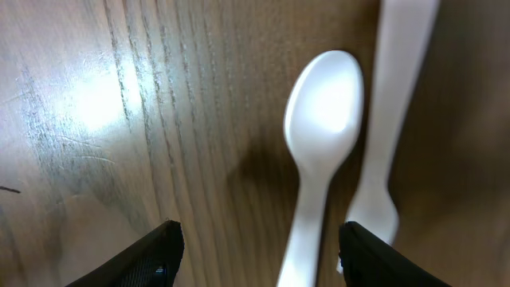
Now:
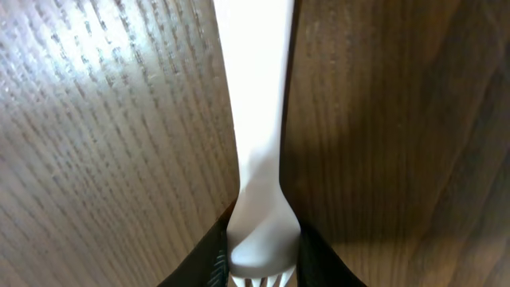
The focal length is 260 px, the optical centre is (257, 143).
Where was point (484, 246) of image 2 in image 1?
out of view
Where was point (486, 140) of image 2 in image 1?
out of view
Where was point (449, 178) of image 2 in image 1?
out of view
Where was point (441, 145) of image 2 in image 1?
out of view
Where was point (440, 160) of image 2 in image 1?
out of view
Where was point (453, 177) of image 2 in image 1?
out of view
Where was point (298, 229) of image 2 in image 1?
on the gripper
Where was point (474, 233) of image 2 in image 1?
out of view
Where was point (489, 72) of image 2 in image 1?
out of view
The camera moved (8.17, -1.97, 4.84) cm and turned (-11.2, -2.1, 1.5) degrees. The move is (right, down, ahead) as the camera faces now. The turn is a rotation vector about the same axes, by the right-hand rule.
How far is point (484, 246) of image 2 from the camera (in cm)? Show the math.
In image 1: out of view, so can't triangulate
Depth by eye ≈ 10.3 cm
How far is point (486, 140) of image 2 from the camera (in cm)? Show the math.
In image 1: out of view, so can't triangulate
Depth by eye ≈ 8.0 cm
